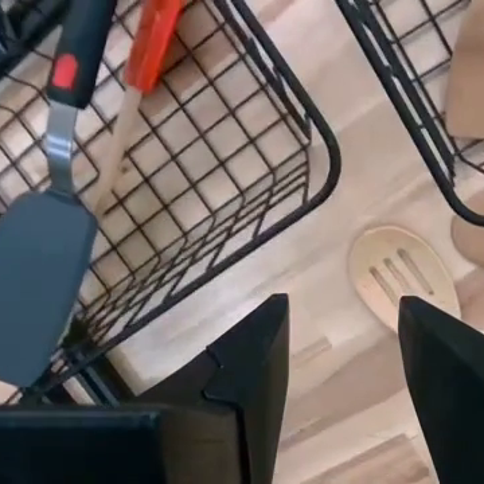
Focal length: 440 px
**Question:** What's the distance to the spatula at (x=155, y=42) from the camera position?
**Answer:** about 278 mm

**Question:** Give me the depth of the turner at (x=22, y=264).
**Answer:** about 285 mm

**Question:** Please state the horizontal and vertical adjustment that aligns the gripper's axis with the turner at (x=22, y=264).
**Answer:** left: 196 mm, then down: 53 mm

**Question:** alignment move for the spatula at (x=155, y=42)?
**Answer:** left: 106 mm, then up: 83 mm

